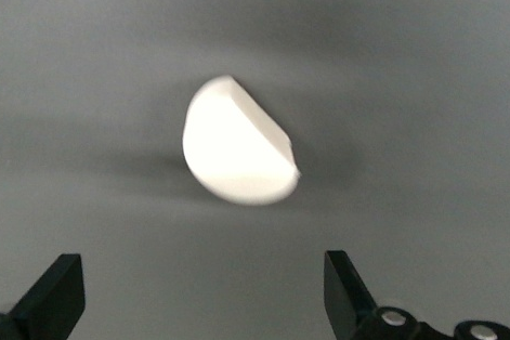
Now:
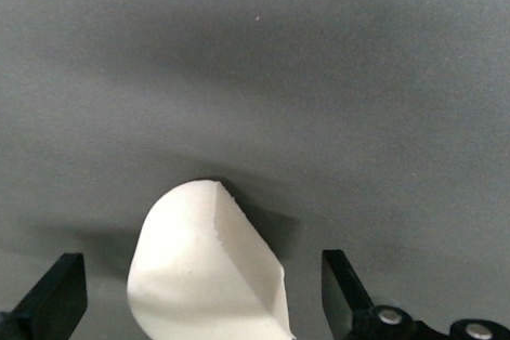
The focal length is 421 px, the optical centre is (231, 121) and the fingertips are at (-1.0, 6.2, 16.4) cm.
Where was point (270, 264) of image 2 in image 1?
[278, 132]
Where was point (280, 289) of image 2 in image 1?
[288, 149]
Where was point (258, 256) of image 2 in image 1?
[269, 125]
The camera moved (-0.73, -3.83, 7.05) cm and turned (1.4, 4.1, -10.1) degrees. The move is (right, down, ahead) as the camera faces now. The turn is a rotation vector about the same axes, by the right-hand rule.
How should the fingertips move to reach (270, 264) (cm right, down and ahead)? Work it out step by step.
In image 1: (278, 132)
Lens distortion: small
Corrected for the turn = (278, 132) rotated by (-1.4, -4.1, 10.1) degrees = (244, 148)
Parallax in y = 148 - 264 = -116 px
Pixels from centre = 148 - 121 = 27 px
Depth = (focal length * move down - pixels from centre * move ahead) / parallax = (421 * (-3.83) - 27 * 7.05) / (-116) = (-1612.43 - 190.35) / (-116) = -1802.78 / (-116) = 15.5 cm
Right of the camera = (x - centre x) * depth / focal length = (270 - 231) * 15.5 / 421 = 1.4 cm
Down from the camera = (y - centre y) * depth / focal length = (264 - 121) * 15.5 / 421 = 5.3 cm
From the fingertips = (right, down, depth) - fingertips = (1.4, 5.3, 15.5) - (-1.0, 6.2, 16.4) = (2.4, -0.9, -0.9) cm
Between the fingers? maybe
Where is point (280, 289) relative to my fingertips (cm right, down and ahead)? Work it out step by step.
In image 1: (288, 149)
Lens distortion: small
Corrected for the turn = (288, 149) rotated by (-1.4, -4.1, 10.1) degrees = (251, 166)
Parallax in y = 166 - 289 = -123 px
Pixels from centre = 166 - 121 = 45 px
Depth = (focal length * move down - pixels from centre * move ahead) / parallax = (421 * (-3.83) - 45 * 7.05) / (-123) = (-1612.43 - 317.25) / (-123) = -1929.68 / (-123) = 15.7 cm
Right of the camera = (x - centre x) * depth / focal length = (280 - 231) * 15.7 / 421 = 1.8 cm
Down from the camera = (y - centre y) * depth / focal length = (289 - 121) * 15.7 / 421 = 6.3 cm
From the fingertips = (right, down, depth) - fingertips = (1.8, 6.3, 15.7) - (-1.0, 6.2, 16.4) = (2.8, 0.1, -0.7) cm
Between the fingers? maybe
